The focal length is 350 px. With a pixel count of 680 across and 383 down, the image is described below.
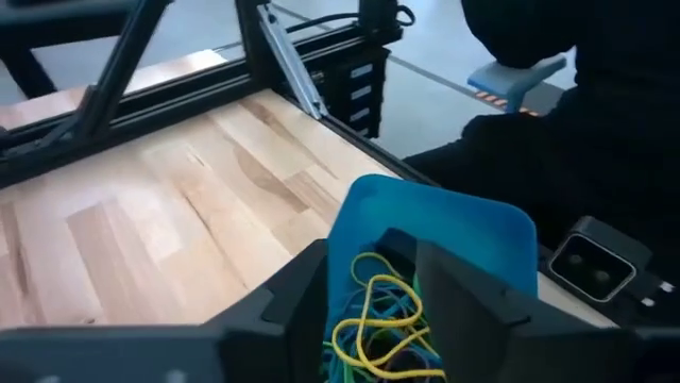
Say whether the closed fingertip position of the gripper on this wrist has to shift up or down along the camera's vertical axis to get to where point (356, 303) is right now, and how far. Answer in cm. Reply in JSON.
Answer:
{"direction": "down", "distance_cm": 6.1}

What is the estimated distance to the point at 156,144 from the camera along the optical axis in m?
0.39

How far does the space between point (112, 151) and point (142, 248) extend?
159 mm

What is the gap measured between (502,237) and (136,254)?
290 mm

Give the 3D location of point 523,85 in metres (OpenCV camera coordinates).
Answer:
(0.361, -0.218, 0.683)

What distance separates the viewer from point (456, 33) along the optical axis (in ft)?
8.65

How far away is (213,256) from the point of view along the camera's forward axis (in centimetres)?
28.5

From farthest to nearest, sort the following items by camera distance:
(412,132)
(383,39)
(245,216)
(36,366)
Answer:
1. (412,132)
2. (383,39)
3. (245,216)
4. (36,366)

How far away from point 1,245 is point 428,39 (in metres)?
2.74

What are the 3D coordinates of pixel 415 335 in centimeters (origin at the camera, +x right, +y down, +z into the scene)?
(4.6, 8.8, 21.4)

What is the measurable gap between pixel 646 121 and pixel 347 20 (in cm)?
45.9

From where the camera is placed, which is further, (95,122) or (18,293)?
(95,122)

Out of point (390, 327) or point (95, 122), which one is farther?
point (95, 122)

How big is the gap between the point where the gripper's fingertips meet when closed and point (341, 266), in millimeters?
155

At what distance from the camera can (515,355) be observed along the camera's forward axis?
0.06 m

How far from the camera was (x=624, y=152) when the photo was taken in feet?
1.40

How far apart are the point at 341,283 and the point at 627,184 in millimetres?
398

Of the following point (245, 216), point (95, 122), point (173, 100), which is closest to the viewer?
point (245, 216)

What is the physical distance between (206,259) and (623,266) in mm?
303

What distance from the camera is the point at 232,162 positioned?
0.37 m

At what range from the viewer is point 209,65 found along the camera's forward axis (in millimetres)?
526

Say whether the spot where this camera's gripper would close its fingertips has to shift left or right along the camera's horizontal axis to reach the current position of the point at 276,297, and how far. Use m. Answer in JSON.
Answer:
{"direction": "left", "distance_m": 0.023}

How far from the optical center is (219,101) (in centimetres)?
44.8

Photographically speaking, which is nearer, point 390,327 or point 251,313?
point 251,313

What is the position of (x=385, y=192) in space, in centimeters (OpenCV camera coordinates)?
(3.1, -0.2, 25.6)

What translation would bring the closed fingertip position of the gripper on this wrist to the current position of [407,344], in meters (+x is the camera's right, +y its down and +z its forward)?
(0.029, 0.072, 0.100)

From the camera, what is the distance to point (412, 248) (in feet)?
0.86
